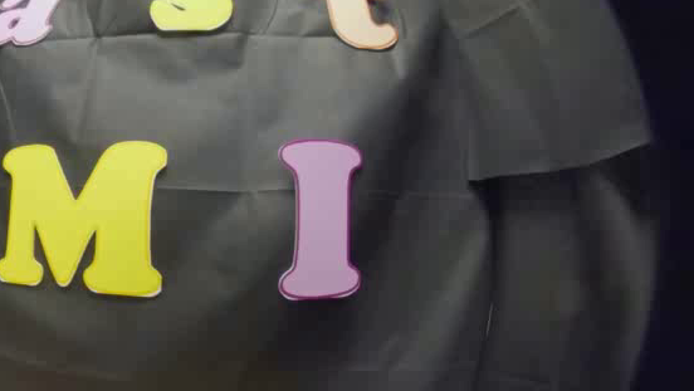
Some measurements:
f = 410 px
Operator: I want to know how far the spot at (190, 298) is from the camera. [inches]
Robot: About 28.9 in from the camera.
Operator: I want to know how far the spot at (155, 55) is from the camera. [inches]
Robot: About 32.1 in from the camera.
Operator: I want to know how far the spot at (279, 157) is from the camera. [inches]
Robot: About 32.4 in from the camera.
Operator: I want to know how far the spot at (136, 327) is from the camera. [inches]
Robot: About 27.7 in from the camera.
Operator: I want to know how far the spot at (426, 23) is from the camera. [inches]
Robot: About 38.9 in from the camera.
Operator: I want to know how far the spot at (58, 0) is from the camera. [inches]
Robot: About 31.3 in from the camera.
